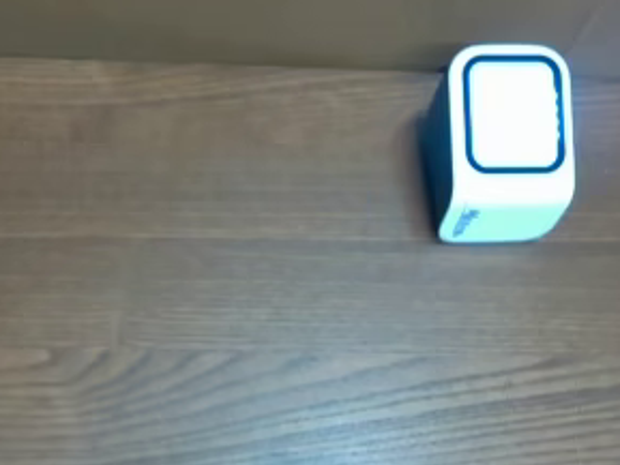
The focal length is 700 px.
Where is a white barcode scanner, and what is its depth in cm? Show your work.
Position in the image: (498, 121)
Edge pixels: (497, 46), (497, 241)
Apparent span = 241 - 46 = 195 px
True span ~ 13.8 cm
Distance = focal length * true span / apparent span = 700 * 13.8 / 195 = 49.5 cm
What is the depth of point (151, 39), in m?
0.57
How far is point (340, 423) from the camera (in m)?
0.48
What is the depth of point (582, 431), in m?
0.49
